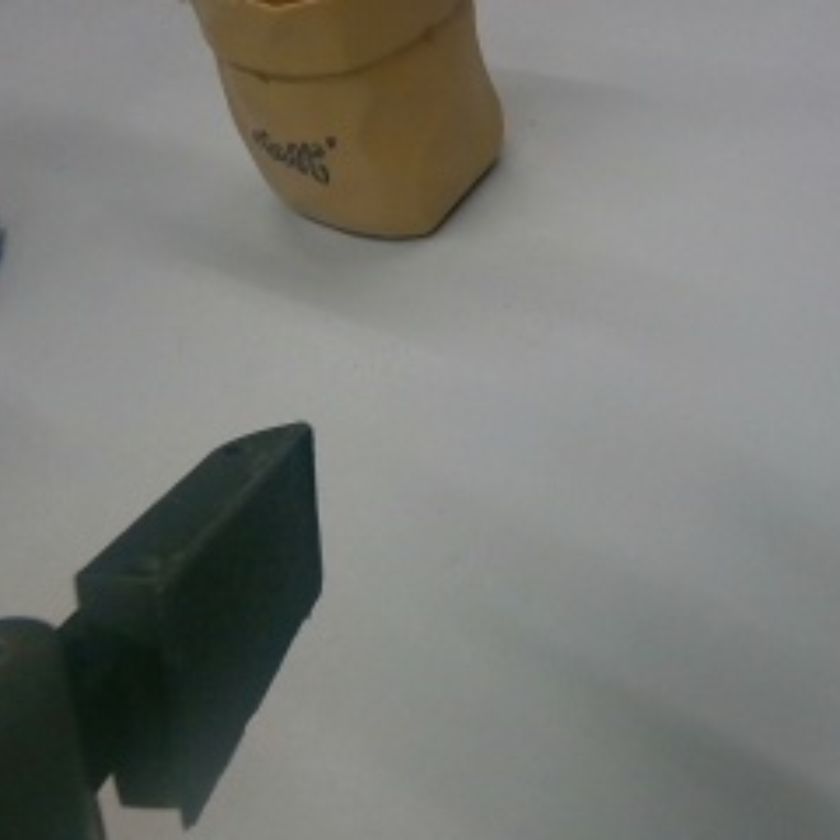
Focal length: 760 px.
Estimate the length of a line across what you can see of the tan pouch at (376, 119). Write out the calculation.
Real size ≈ 8.0 cm
Endpoints: (236, 119), (502, 119)
Apparent size = 502 - 236 = 266 px
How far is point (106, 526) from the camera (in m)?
0.197
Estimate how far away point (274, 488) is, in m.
0.084
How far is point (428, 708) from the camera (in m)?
0.155
